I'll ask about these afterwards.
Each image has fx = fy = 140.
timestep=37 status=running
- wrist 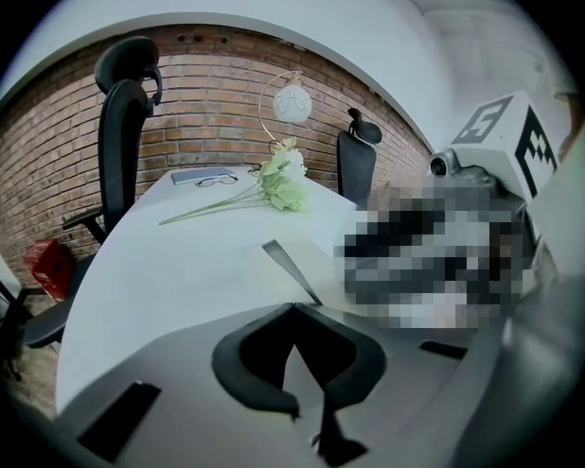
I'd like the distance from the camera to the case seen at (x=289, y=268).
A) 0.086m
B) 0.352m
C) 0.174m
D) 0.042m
C
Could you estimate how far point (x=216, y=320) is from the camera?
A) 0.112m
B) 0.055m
A
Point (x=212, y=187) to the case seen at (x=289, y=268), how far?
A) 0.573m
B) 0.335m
B
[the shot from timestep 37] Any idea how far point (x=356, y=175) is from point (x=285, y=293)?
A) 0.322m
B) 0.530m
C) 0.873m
C
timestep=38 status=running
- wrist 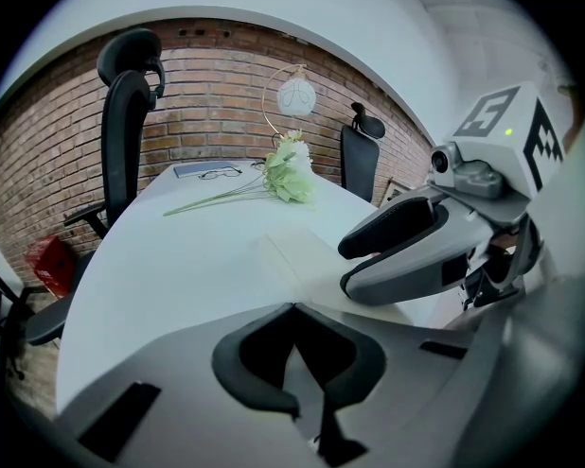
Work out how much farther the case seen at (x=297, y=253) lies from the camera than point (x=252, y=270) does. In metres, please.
0.033m
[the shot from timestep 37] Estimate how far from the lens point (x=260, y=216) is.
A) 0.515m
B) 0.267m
B
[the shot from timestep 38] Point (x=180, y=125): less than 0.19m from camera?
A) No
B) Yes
A
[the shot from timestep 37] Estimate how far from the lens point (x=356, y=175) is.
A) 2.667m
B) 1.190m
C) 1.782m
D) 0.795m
D
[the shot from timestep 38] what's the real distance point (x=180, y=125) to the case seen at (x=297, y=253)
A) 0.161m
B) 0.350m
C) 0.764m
C
